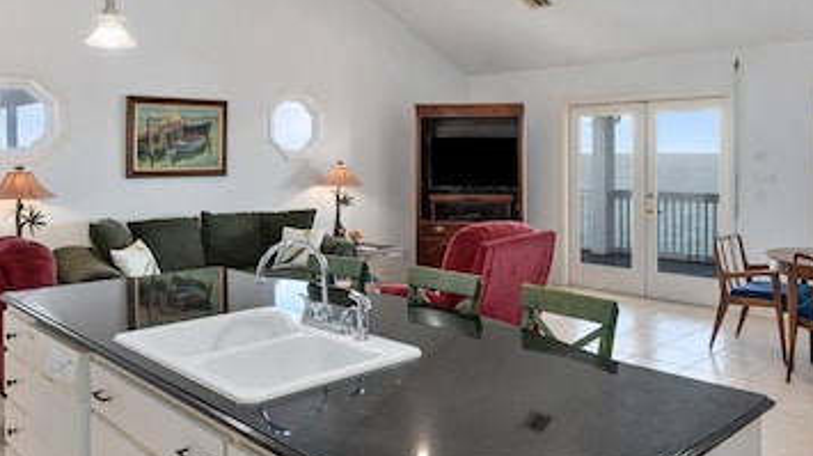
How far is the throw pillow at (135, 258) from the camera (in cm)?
507.4
